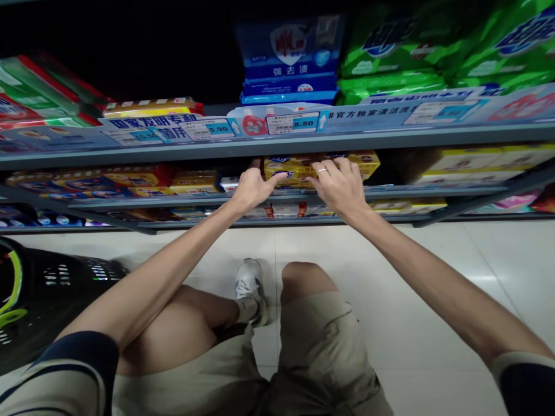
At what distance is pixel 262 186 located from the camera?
335mm

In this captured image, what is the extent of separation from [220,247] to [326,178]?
2.106 ft

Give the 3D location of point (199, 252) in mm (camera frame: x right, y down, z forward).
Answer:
(-112, 86, 258)

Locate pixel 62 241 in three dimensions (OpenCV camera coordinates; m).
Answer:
(-1.096, 0.226, 0.898)

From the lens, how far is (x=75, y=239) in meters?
0.915

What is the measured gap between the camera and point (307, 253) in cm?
75.1

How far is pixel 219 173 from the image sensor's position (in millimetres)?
455

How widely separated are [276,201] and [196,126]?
379mm

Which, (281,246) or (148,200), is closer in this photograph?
(148,200)

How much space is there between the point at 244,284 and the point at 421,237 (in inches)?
31.80

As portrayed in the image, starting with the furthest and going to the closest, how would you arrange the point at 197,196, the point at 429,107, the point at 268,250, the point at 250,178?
the point at 268,250, the point at 197,196, the point at 250,178, the point at 429,107

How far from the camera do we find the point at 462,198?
1.931 ft

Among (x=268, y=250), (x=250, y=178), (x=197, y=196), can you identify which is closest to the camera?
(x=250, y=178)

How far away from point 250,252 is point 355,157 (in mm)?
612

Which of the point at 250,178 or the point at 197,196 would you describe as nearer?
the point at 250,178

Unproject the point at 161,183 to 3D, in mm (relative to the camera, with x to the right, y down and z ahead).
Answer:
(-281, -80, 434)

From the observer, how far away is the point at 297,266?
18.73 inches

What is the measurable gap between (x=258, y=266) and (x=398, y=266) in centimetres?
52.8

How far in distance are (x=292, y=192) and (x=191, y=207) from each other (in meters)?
0.372

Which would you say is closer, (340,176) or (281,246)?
(340,176)

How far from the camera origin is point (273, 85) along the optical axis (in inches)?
9.08

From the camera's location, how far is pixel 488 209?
58.0 cm

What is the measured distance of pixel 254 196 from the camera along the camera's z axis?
0.323 meters
